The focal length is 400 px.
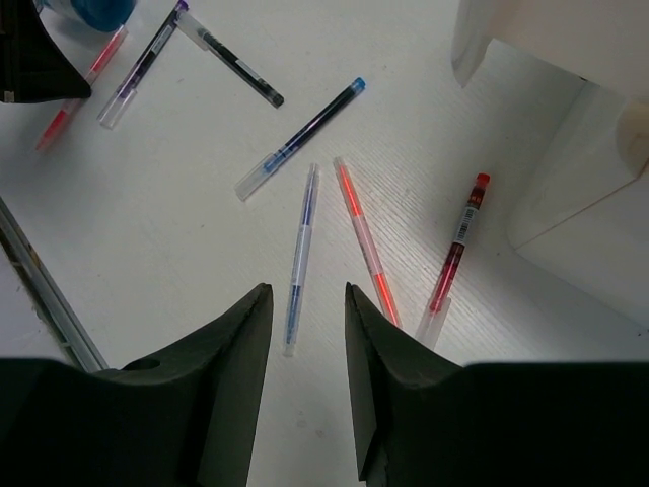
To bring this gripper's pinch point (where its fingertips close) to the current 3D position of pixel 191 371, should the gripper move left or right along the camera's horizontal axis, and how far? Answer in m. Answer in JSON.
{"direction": "left", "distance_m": 0.017}

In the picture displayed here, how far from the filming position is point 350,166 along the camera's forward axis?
1.072ft

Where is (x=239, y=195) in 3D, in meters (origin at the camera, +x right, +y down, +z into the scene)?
(-0.072, -0.046, 0.337)

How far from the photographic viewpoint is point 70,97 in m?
0.363

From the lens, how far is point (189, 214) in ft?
1.119

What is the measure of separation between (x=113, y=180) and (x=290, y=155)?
167 millimetres

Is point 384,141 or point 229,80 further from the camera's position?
point 229,80

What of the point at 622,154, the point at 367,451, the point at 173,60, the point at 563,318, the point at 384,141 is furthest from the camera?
the point at 173,60

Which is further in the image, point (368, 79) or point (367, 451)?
point (368, 79)

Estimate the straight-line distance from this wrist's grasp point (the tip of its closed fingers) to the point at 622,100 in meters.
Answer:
0.149

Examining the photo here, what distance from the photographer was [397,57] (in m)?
0.338

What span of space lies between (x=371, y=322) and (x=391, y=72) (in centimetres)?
28.9

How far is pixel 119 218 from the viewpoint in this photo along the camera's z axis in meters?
0.352

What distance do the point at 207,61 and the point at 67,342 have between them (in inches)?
10.99

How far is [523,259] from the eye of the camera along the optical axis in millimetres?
292

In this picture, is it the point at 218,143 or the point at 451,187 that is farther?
the point at 218,143

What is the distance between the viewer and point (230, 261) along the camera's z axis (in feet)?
1.074

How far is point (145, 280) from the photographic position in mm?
337

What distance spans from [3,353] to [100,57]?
0.285 metres

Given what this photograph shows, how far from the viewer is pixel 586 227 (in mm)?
202

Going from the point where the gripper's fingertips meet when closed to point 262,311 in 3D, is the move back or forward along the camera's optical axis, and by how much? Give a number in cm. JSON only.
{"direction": "back", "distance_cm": 2.3}

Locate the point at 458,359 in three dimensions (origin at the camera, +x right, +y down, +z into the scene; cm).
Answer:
(9.7, 8.0, 28.6)

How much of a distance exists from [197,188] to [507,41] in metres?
0.267

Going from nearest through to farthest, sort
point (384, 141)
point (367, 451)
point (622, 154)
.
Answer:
point (367, 451) < point (622, 154) < point (384, 141)

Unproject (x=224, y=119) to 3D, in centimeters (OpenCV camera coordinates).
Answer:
(-8.9, -11.6, 35.3)

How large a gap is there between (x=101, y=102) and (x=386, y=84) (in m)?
0.270

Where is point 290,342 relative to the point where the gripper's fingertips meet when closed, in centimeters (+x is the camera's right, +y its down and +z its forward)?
(-2.0, 5.5, 15.7)
